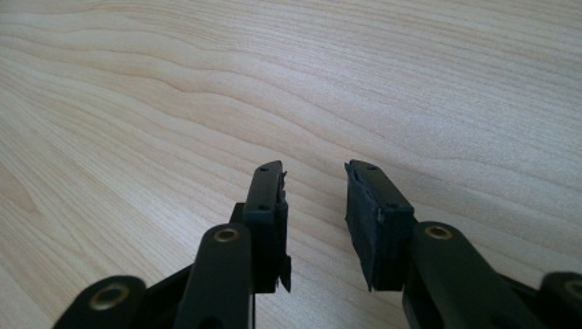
How much farther than the point at (324, 184) is the point at (154, 141) from the camera? Answer: That's about 3 centimeters.
between the point at (481, 259) and the point at (417, 191) which is further from camera Answer: The point at (417, 191) is further.
How far from the camera would you say the point at (302, 115) is? Answer: I'd estimate 14 centimeters.
